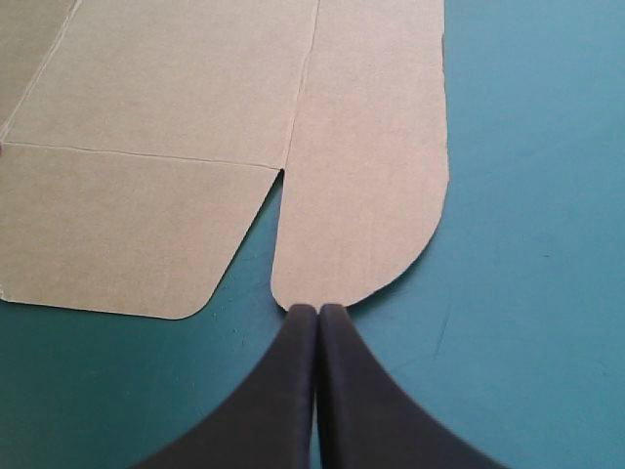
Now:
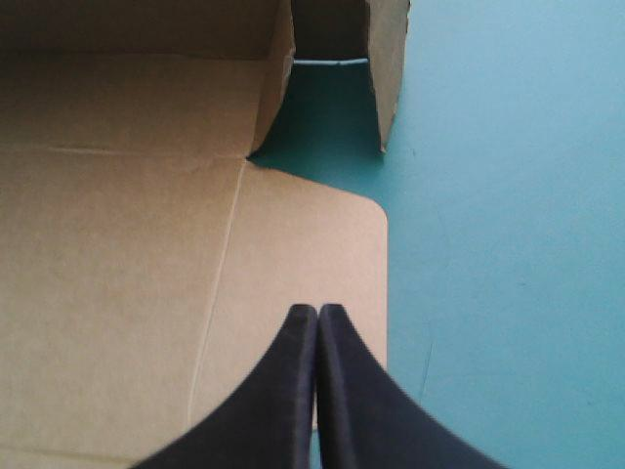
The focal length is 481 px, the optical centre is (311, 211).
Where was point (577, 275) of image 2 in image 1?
[601, 250]
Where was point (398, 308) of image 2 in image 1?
[419, 269]
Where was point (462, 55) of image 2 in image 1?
[501, 25]
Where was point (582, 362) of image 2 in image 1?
[599, 335]
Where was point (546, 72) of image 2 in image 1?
[585, 49]
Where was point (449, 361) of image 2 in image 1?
[467, 323]
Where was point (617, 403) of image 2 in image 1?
out of view
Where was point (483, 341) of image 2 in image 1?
[502, 307]
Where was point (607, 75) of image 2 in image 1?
out of view
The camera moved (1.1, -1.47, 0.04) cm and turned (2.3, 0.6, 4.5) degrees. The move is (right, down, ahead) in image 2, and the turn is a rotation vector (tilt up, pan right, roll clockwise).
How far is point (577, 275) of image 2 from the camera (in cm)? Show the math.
In image 1: (601, 250)
Lens distortion: small
Without the rotation = (601, 250) rotated by (-2.3, -0.6, -4.5) degrees = (598, 247)
Disparity in y = 247 - 275 = -28 px
Pixels from centre = 247 - 211 = 36 px
Depth = (focal length * move down - pixels from centre * move ahead) / disparity = (481 * (-1.47) - 36 * 0.04) / (-28) = (-707.07 - 1.44) / (-28) = -708.51 / (-28) = 25.3 cm
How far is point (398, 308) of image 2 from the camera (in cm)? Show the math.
In image 1: (419, 269)
Lens distortion: small
Without the rotation = (419, 269) rotated by (-2.3, -0.6, -4.5) degrees = (419, 280)
Disparity in y = 280 - 308 = -28 px
Pixels from centre = 280 - 211 = 69 px
Depth = (focal length * move down - pixels from centre * move ahead) / disparity = (481 * (-1.47) - 69 * 0.04) / (-28) = (-707.07 - 2.76) / (-28) = -709.83 / (-28) = 25.4 cm
